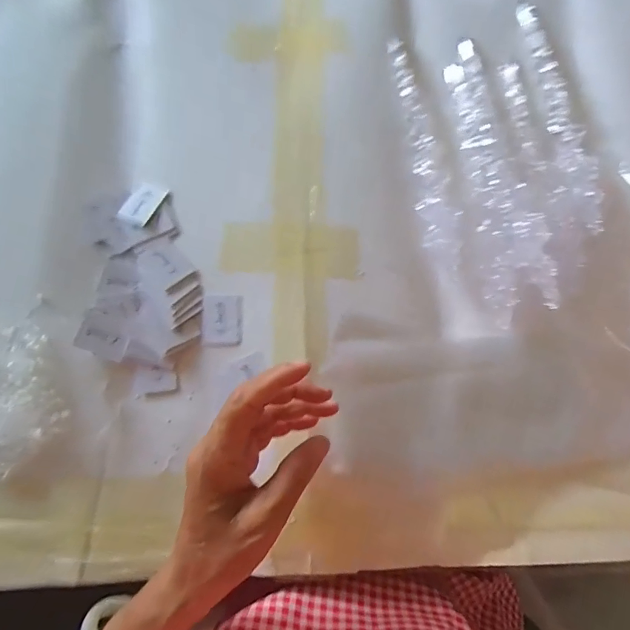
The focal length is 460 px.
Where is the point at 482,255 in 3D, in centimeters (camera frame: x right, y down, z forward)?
(14.1, -4.8, 37.4)

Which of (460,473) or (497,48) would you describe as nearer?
(460,473)

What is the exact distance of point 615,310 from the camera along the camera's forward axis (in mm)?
363

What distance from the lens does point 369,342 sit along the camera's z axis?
0.375 m

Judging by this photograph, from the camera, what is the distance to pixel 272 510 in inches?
10.27

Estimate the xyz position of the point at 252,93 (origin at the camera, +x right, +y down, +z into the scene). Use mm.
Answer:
(-58, -216, 464)

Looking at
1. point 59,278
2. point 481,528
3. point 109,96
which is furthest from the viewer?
point 109,96

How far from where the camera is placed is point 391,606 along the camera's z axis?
1.153 feet

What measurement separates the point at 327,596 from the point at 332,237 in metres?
0.289

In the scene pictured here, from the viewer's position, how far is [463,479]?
362 millimetres

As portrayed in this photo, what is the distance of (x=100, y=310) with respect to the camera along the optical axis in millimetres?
390

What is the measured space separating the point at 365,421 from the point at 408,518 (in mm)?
83

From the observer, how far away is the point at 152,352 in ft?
1.268

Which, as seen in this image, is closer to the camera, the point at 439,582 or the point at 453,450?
the point at 453,450

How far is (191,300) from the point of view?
0.393 metres

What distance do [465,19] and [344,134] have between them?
182 millimetres

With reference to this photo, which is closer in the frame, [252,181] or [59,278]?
[59,278]

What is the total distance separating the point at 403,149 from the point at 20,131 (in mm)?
340

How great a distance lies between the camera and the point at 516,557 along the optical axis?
1.136 ft

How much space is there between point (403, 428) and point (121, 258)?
278 millimetres

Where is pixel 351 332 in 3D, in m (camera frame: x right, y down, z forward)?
(0.032, 0.016, 0.377)

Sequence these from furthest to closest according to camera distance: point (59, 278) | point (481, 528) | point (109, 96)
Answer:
point (109, 96)
point (59, 278)
point (481, 528)

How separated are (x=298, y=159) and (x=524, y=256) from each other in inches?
8.18
